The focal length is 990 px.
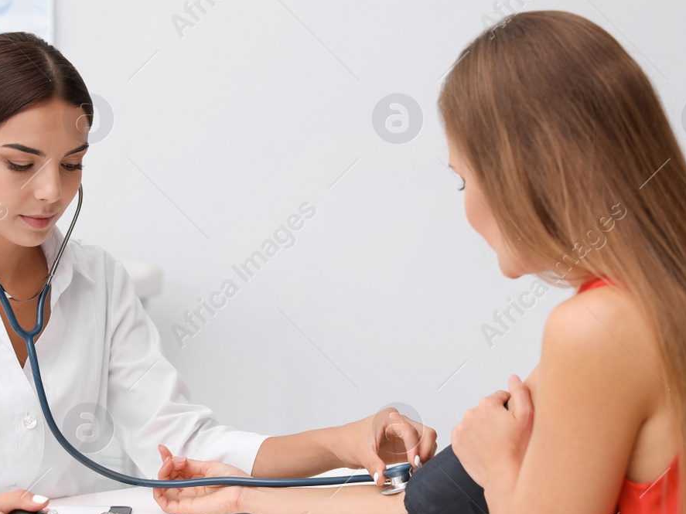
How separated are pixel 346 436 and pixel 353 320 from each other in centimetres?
184

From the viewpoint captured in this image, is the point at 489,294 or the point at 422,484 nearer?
the point at 422,484

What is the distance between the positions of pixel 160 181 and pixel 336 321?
730mm

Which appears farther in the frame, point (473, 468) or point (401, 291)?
point (401, 291)

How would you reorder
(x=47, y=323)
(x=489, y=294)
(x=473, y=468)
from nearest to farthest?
(x=473, y=468), (x=47, y=323), (x=489, y=294)

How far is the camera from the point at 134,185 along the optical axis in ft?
10.5

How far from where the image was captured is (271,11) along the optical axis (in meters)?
3.07

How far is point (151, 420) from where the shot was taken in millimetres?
1421

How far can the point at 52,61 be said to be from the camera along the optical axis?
134 centimetres

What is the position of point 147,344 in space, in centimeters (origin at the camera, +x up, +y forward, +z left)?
(-13, 148, 30)

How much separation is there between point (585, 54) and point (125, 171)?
2489 millimetres

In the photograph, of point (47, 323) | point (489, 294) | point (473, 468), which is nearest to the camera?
point (473, 468)

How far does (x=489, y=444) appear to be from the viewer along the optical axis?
3.02ft

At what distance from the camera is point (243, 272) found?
313 centimetres

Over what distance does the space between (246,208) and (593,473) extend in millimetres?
2360

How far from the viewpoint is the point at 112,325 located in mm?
1457

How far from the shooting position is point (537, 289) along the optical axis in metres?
2.93

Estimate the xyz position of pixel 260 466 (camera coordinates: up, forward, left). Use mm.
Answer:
(-280, 1311, 110)

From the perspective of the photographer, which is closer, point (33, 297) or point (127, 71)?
point (33, 297)

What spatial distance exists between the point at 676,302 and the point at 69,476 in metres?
0.88

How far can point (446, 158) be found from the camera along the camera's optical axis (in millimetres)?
3030

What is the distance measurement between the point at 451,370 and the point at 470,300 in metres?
0.22

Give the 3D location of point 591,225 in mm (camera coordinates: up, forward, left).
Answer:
(27, 871, -210)
